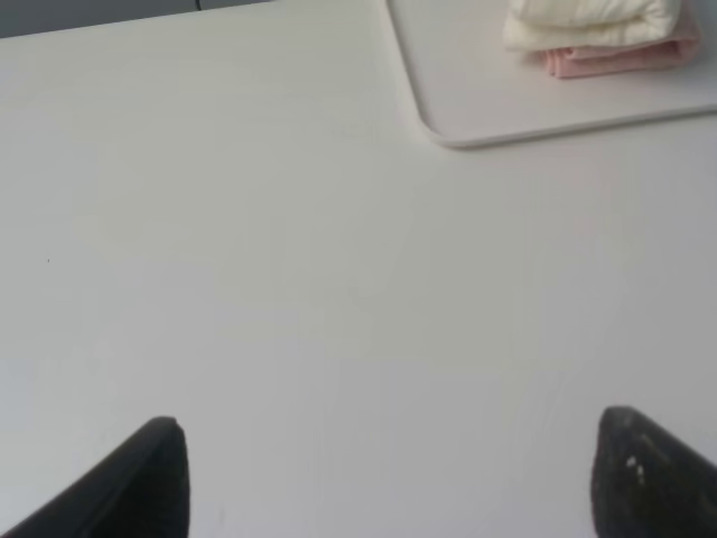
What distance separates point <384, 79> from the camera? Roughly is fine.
575 mm.
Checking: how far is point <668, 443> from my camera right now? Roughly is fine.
91 mm.
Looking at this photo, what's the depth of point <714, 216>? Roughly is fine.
491 mm.
